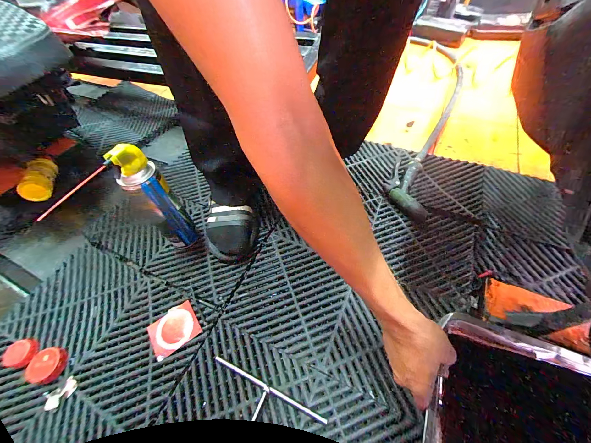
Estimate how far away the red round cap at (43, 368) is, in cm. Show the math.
Edge pixels: (59, 347), (32, 383)
Physical size ≈ 7.8 cm
Size in the image = √((59 − 32)² + (383 − 347)²) = 45 px
Focal length ≈ 250 px
Depth = focal length × physical size ÷ size in the image = 250 × 7.8 ÷ 45 = 43.3 cm
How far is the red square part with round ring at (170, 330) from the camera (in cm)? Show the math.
Edge pixels: (151, 345), (194, 313)
Physical size ≈ 10.0 cm
Size in the image = √((194 − 151)² + (345 − 313)²) = 54 px
Depth = focal length × physical size ÷ size in the image = 250 × 10.0 ÷ 54 = 46.3 cm
